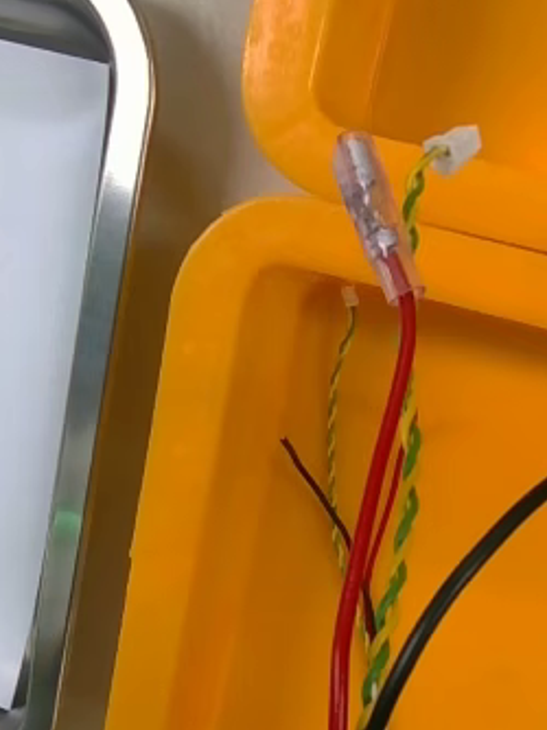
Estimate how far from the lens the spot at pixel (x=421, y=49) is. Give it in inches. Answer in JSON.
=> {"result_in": 9.8}
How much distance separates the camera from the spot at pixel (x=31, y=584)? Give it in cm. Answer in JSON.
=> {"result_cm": 29.3}
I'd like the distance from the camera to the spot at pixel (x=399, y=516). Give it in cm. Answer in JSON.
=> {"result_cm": 26.4}
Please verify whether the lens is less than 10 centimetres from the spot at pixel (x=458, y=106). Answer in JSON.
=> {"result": false}
